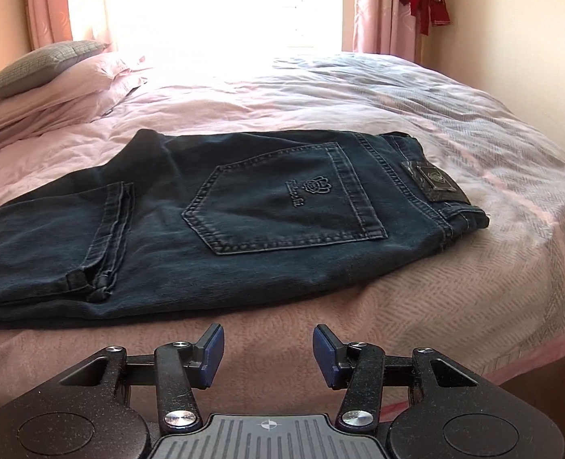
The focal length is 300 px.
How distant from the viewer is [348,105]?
55.6cm

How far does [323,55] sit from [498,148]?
970mm

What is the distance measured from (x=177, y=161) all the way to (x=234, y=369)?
0.227 m

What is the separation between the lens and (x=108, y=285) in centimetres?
18.3

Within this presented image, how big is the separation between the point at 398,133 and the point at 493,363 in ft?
0.971

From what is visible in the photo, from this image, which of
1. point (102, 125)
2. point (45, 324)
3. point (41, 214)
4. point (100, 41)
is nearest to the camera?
point (45, 324)

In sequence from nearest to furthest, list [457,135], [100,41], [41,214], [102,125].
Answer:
1. [41,214]
2. [457,135]
3. [102,125]
4. [100,41]

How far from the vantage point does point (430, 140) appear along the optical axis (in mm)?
420

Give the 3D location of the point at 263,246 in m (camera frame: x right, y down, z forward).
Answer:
(-0.014, 0.013, 0.219)

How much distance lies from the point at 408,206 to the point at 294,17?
2757 millimetres

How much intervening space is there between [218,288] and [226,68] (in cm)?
110.9

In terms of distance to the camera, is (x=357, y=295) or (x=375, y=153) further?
(x=375, y=153)

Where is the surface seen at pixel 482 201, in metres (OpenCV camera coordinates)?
(0.224, -0.037, 0.282)

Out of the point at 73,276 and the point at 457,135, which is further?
the point at 457,135

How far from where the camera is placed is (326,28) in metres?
1.984

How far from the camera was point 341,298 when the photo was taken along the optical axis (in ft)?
0.654

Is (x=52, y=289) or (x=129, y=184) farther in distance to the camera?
(x=129, y=184)

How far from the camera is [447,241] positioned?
21.5cm

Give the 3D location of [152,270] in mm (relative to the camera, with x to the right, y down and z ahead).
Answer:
(-93, 28, 200)

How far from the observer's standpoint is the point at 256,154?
1.029ft

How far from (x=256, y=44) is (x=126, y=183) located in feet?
8.482

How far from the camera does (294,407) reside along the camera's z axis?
0.572ft

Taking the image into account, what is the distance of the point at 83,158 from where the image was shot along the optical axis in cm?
45.8
